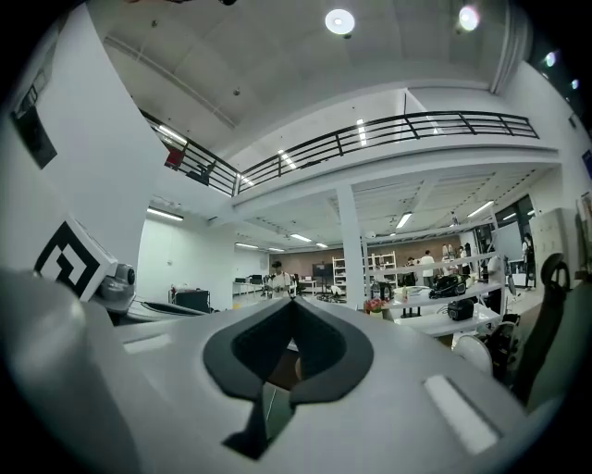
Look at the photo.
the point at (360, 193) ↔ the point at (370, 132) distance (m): 1.09
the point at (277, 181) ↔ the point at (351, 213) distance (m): 1.31
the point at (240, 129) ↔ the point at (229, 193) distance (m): 2.02
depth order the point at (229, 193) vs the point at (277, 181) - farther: point at (229, 193)
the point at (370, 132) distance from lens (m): 1.94
